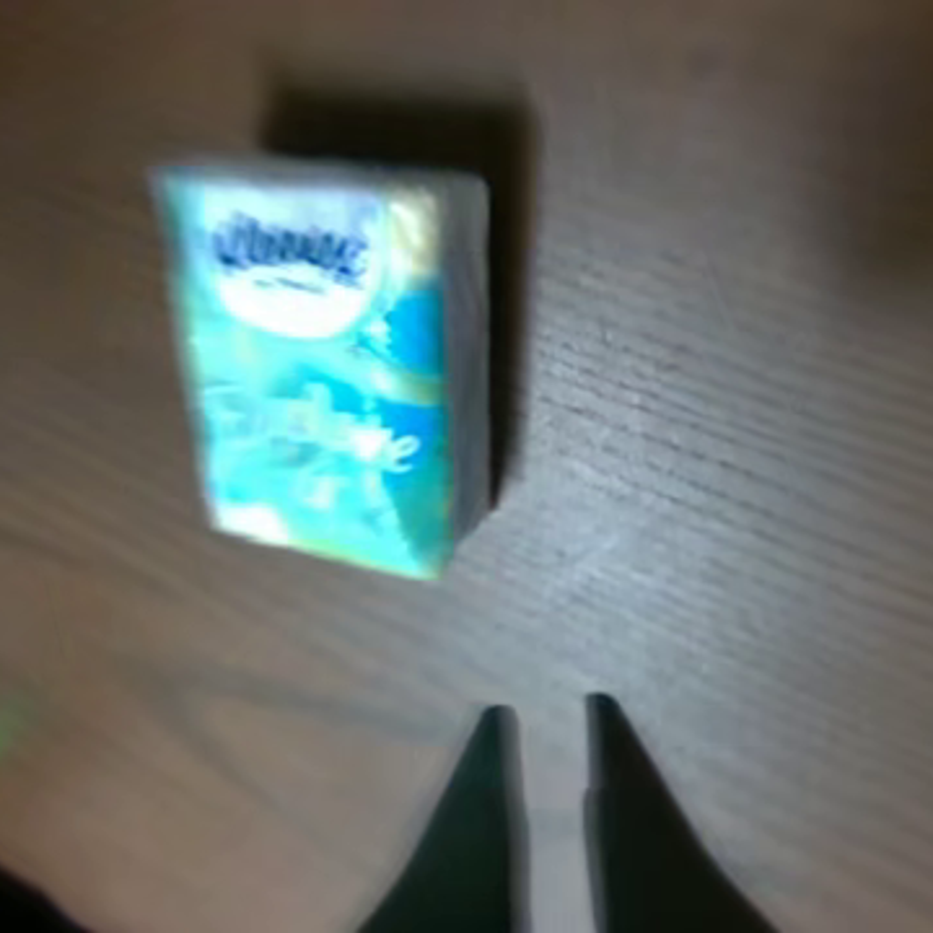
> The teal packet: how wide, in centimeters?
About 5.6 cm
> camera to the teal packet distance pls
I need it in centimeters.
About 13.8 cm
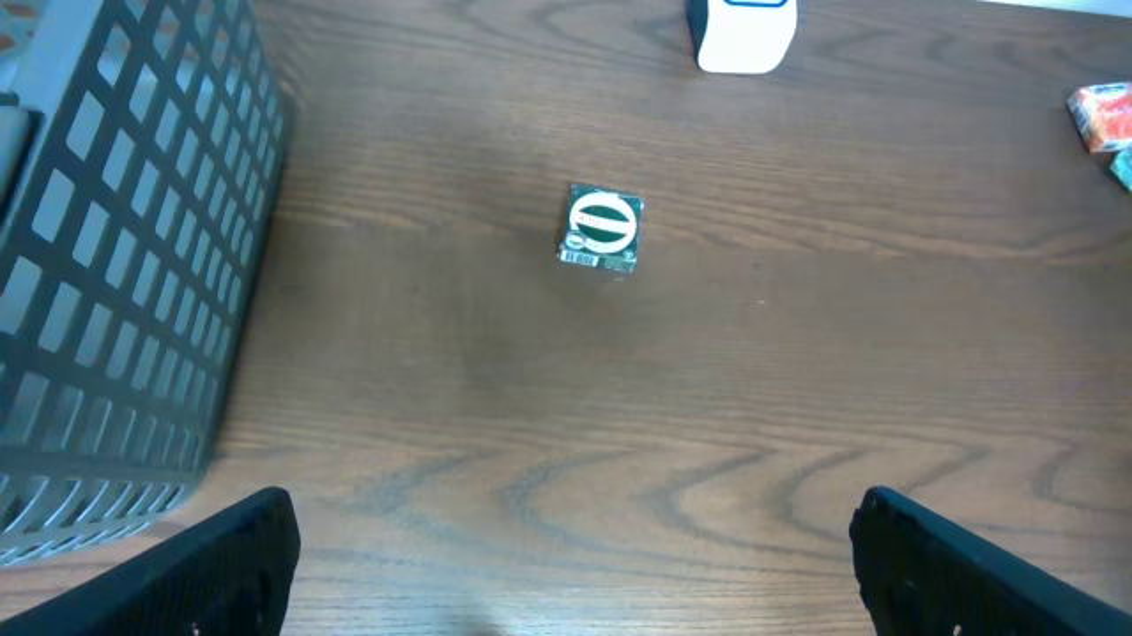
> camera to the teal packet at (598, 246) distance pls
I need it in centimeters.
About 47.5 cm
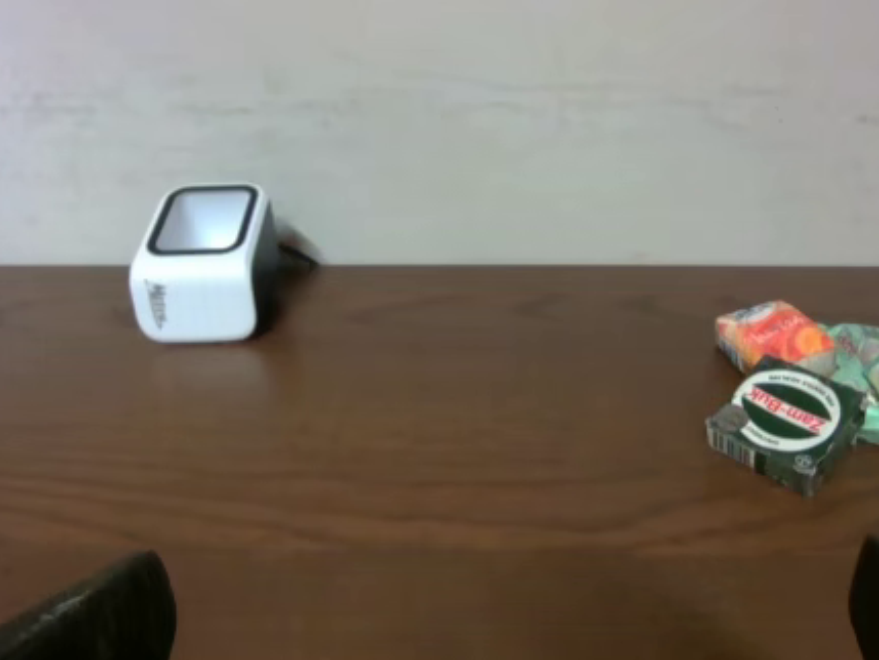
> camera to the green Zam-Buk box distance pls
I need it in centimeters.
About 35.7 cm
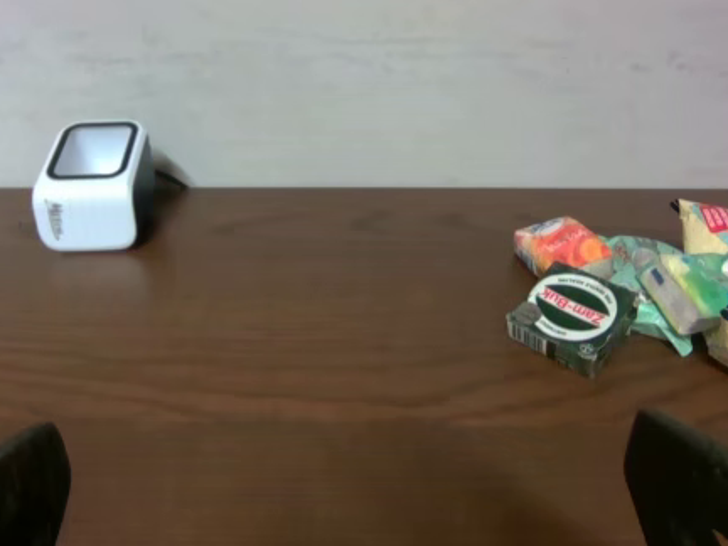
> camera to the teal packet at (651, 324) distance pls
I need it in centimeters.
About 38.4 cm
